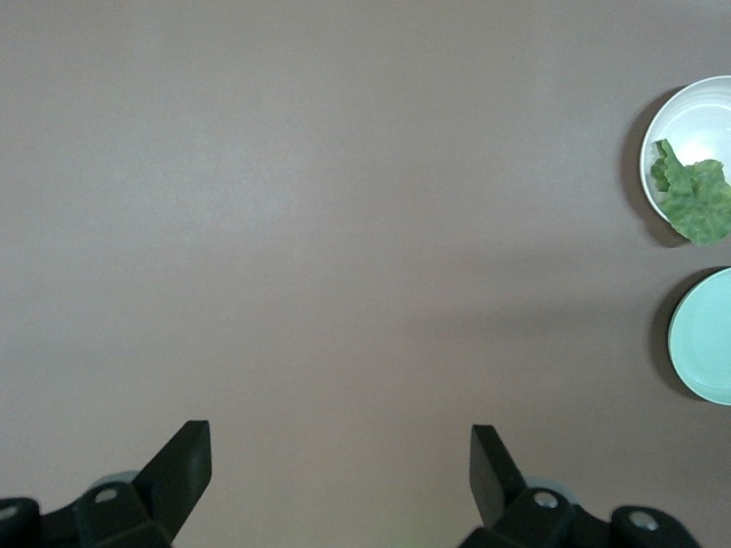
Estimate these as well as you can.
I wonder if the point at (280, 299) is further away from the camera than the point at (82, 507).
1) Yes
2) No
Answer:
1
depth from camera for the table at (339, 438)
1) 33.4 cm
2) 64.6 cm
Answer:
2
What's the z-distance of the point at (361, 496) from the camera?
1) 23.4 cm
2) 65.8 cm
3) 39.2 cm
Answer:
2
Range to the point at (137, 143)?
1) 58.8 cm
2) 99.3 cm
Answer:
1
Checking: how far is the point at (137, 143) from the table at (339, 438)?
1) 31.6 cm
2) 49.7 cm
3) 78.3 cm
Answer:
2
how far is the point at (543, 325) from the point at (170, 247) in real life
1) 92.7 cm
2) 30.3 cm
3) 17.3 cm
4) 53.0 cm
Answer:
4
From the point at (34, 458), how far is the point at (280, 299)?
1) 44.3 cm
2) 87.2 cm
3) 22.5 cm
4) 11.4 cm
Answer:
1
